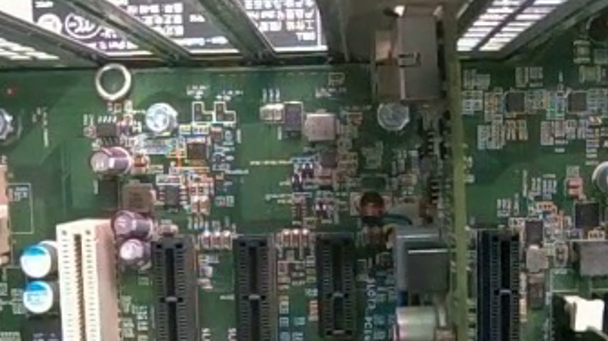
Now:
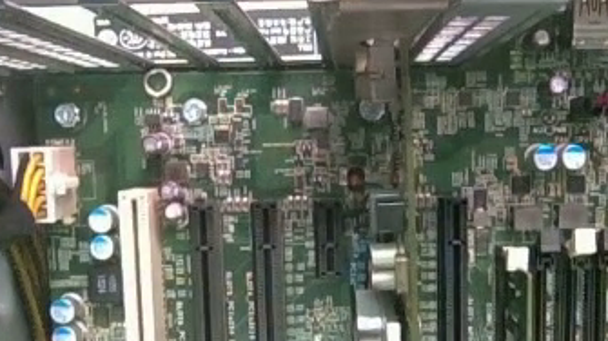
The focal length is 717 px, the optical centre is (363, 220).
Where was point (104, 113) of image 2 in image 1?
[44, 121]
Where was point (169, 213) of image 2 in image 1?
[126, 252]
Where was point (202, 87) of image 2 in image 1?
[171, 88]
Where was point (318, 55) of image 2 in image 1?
[323, 45]
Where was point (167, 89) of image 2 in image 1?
[126, 91]
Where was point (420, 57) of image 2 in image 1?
[462, 41]
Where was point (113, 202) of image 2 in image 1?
[52, 237]
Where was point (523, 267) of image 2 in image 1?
[596, 326]
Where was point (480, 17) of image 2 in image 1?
out of view
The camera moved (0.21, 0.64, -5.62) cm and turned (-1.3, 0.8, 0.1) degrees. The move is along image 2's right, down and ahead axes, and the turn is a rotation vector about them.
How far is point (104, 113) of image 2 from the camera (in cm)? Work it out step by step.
Same point in image 1: (44, 121)
Lens distortion: small
Corrected for the turn = (44, 121) rotated by (1.3, -0.8, -0.1) degrees = (31, 104)
Parallax in x = 31 - 104 = -73 px
Pixels from centre = 31 - 363 = -332 px
Depth = (focal length · move right - pixels from centre · move ahead) / parallax = (717 · 0.21 - (-332) · (-5.62)) / (-73) = (150.57 - 1865.84) / (-73) = -1715.27 / (-73) = 23.5 cm
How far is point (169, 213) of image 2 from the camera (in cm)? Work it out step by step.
Same point in image 1: (126, 252)
Lens distortion: small
Corrected for the turn = (126, 252) rotated by (1.3, -0.8, -0.1) degrees = (115, 236)
Parallax in x = 115 - 169 = -54 px
Pixels from centre = 115 - 363 = -248 px
Depth = (focal length · move right - pixels from centre · move ahead) / parallax = (717 · 0.21 - (-248) · (-5.62)) / (-54) = (150.57 - 1393.76) / (-54) = -1243.19 / (-54) = 23.0 cm
